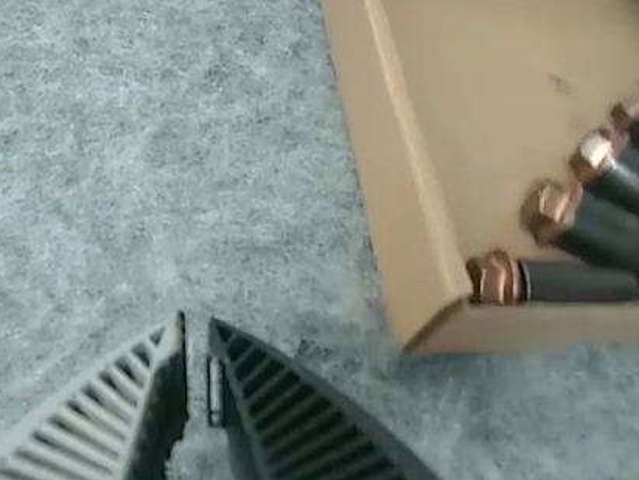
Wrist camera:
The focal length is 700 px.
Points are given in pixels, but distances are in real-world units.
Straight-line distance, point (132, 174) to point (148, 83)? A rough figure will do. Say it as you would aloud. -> Three centimetres
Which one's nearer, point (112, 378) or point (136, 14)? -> Point (112, 378)
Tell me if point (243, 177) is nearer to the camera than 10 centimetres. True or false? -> False
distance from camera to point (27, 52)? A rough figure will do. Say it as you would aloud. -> Twenty-one centimetres
